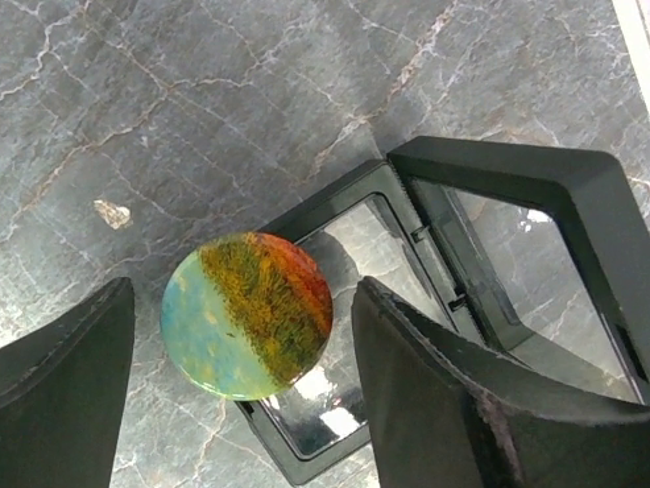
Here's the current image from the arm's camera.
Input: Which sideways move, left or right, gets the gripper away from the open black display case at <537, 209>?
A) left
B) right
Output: A
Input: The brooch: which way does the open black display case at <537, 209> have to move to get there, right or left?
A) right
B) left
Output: B
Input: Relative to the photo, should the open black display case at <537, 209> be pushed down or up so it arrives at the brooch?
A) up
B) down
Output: B
